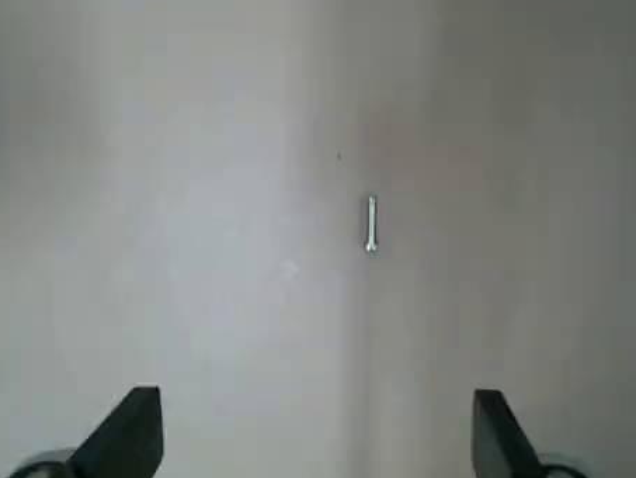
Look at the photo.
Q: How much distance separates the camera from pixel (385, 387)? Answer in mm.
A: 381 millimeters.
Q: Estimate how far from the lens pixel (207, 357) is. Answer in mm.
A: 384 millimeters.
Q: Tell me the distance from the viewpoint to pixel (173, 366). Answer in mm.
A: 388 millimeters.
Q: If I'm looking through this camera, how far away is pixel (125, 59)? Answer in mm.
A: 331 millimeters.
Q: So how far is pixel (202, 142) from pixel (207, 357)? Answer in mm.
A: 148 millimeters.
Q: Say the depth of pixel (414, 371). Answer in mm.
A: 377 millimeters.
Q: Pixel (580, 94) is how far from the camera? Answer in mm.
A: 318 millimeters.
